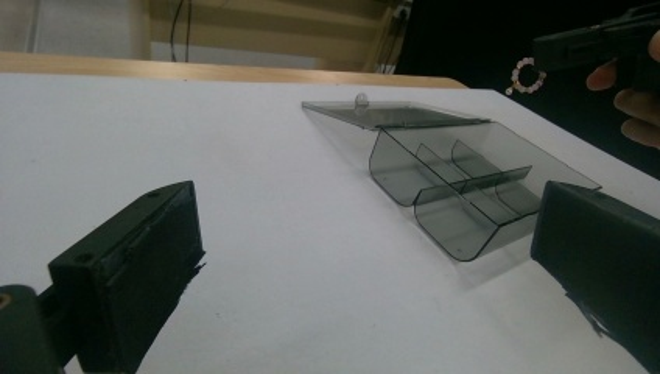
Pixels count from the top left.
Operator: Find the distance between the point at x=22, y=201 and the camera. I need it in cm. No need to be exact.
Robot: Roughly 18 centimeters from the viewpoint.
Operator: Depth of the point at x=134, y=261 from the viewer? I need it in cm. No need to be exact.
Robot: 6 centimeters from the camera.
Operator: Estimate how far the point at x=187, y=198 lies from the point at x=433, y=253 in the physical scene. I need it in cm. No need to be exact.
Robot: Looks like 20 centimeters.
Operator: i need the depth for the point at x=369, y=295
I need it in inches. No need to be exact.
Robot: 8 inches or so.
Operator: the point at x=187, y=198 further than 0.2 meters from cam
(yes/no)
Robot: no
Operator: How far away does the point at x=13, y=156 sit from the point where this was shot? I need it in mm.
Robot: Depth: 208 millimeters.
